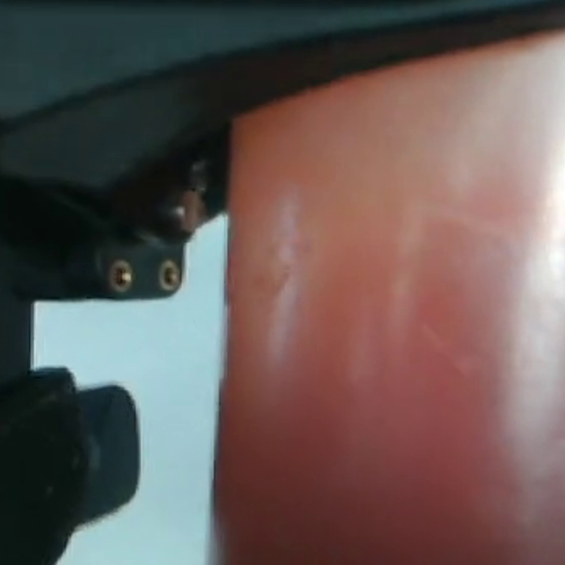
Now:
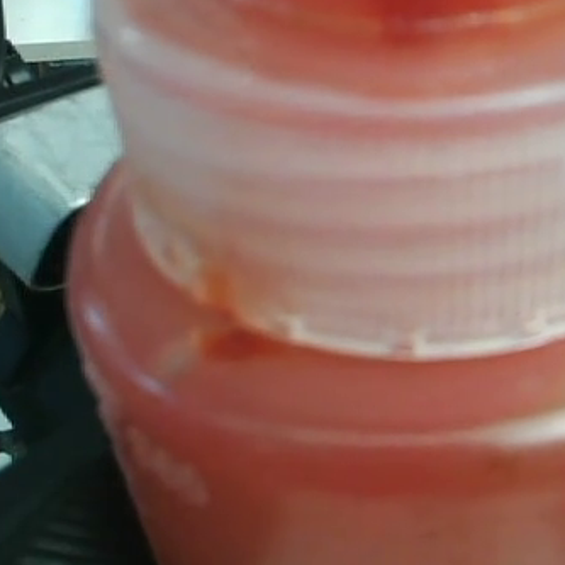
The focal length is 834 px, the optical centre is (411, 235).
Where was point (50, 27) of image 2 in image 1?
out of view
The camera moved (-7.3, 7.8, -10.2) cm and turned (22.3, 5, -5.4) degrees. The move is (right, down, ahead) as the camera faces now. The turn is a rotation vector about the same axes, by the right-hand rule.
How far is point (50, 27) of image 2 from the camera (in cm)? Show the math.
In image 1: out of view, so can't triangulate
Depth by eye ≈ 113.3 cm
